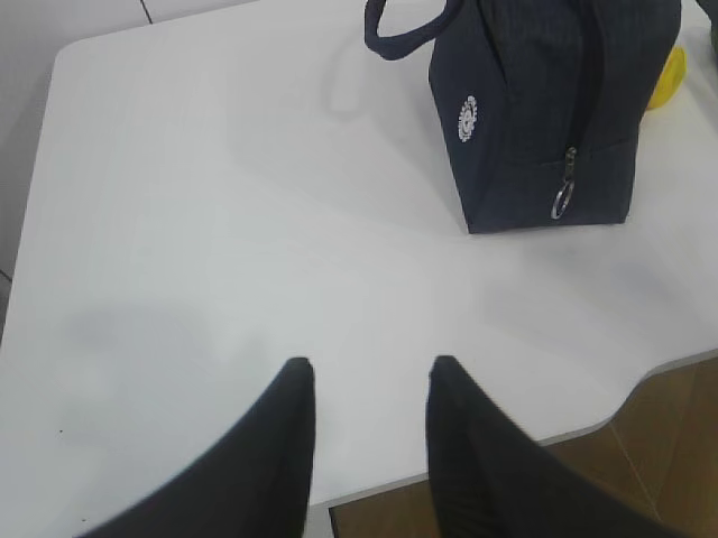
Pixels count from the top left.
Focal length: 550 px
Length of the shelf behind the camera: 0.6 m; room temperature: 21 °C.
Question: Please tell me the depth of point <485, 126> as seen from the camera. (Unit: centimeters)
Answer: 39 cm

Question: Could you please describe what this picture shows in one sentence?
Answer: A dark navy fabric bag with a zip stands on a white tabletop, with part of a yellow object behind it, a brown surface below the table edge, and two dark gripper fingers in the foreground.

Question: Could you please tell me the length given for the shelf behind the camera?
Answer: The shelf behind the camera is given as 0.6 m long.

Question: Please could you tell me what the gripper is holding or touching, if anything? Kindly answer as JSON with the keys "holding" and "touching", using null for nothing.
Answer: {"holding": null, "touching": null}

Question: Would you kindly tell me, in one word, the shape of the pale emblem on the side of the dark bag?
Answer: Round

